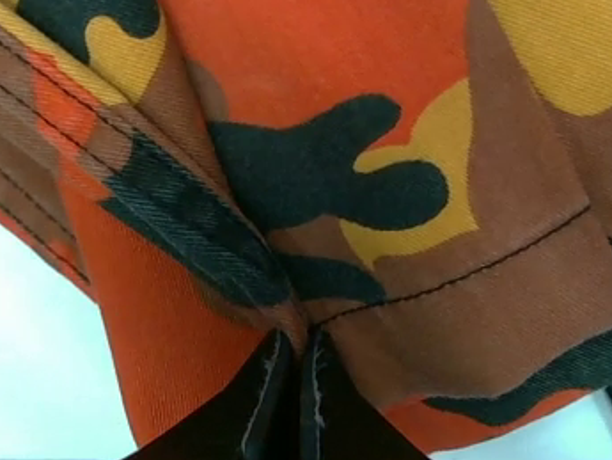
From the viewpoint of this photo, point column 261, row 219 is 139 millimeters away.
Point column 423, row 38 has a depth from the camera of 124 millimeters.
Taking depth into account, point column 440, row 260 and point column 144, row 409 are 68 millimeters apart.
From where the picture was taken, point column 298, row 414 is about 95 millimeters away.
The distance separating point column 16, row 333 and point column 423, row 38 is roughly 117 millimeters.
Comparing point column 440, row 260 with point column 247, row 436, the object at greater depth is point column 440, row 260.
